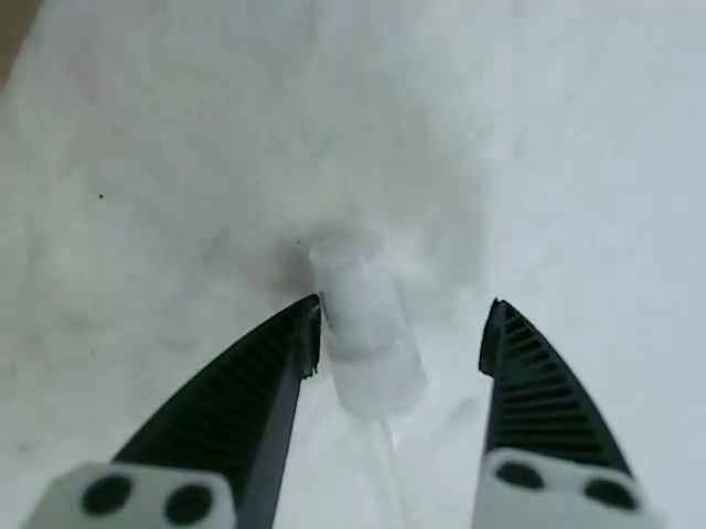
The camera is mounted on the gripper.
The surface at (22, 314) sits 127 millimetres from the camera.
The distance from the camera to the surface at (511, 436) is 88 millimetres.
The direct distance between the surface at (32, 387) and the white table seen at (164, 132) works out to 80 millimetres.
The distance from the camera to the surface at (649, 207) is 138 millimetres.
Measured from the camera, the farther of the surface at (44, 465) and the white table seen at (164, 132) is the surface at (44, 465).
